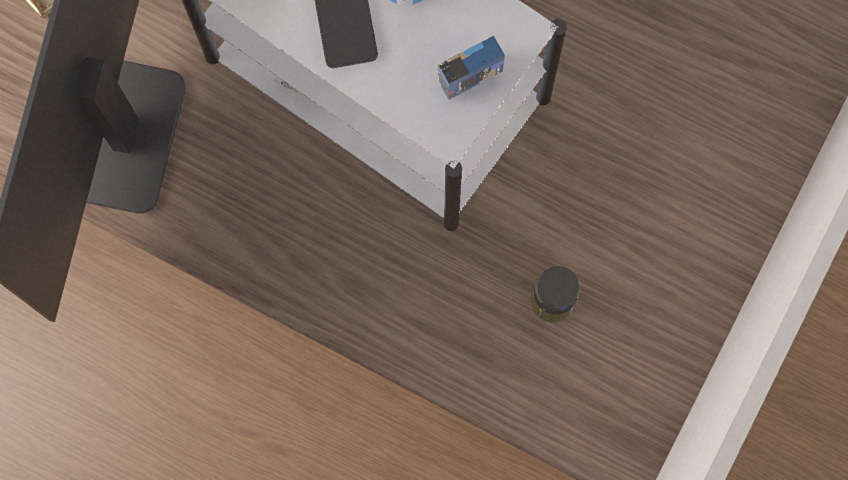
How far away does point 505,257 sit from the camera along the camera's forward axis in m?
2.47

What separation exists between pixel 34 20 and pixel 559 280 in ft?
2.89

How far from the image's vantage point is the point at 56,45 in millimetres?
2106

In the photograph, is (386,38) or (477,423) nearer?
(386,38)

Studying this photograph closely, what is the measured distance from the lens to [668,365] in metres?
2.43

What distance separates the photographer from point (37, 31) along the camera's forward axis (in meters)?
2.55

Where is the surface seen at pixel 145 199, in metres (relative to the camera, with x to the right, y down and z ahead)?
(-0.403, -0.059, 2.480)

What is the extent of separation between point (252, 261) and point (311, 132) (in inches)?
8.26

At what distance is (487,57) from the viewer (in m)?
2.13

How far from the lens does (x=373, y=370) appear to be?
244.1cm

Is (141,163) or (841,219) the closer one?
(841,219)

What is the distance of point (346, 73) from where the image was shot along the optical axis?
2.20 metres

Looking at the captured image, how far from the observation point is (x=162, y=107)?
2.51 meters

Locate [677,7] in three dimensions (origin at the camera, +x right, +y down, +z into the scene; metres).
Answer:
(0.377, -0.346, 2.548)

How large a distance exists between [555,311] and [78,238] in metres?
1.31

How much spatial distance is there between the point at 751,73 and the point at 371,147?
571 mm

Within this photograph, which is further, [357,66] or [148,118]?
[148,118]
